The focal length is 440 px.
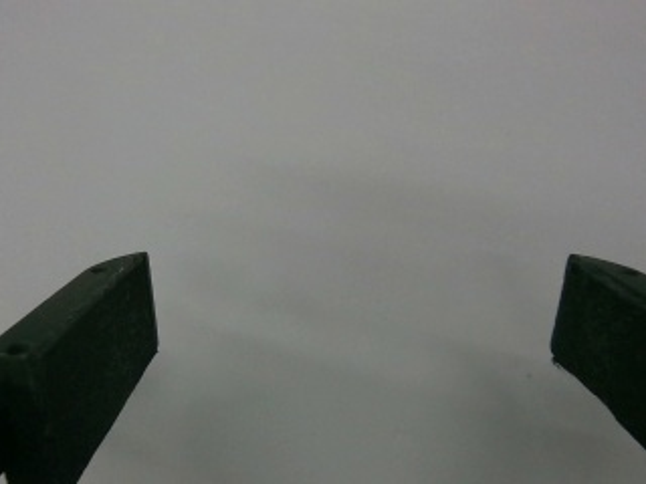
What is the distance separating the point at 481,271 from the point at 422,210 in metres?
0.027

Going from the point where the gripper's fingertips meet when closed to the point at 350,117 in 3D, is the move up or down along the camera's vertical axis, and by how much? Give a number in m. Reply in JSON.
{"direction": "up", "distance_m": 0.055}

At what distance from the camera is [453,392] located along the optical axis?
110mm

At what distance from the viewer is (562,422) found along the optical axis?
106 mm

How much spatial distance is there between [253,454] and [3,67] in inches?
7.86

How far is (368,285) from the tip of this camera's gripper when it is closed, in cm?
1.7

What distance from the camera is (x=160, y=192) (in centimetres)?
14.7

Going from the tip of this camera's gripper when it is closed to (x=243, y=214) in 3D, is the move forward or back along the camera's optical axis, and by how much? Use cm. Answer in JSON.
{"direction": "forward", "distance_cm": 2.9}

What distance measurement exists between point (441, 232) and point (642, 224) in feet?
0.213

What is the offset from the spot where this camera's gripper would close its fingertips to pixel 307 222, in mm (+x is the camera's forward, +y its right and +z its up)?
(28, -11, 13)

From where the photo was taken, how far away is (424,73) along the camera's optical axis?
18.9cm

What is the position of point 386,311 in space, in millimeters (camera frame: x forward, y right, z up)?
(123, 18, -19)

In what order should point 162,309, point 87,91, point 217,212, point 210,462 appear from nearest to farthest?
point 210,462, point 162,309, point 217,212, point 87,91

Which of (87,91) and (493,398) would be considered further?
(87,91)

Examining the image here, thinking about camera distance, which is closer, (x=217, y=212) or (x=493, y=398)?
(x=493, y=398)

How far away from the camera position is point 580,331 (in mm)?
82

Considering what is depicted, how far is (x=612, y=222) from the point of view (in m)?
0.141

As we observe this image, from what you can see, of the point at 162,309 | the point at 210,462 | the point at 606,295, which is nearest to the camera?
the point at 606,295

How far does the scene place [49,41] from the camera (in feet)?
0.665

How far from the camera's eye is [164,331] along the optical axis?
11.8 centimetres

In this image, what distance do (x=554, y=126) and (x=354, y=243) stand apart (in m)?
0.096

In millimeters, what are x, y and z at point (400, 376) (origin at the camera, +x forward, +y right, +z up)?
(112, 20, -34)

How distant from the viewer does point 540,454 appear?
4.01 inches

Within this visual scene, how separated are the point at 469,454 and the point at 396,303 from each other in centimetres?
4.1

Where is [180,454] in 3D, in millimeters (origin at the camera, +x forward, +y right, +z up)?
(100, -33, -49)
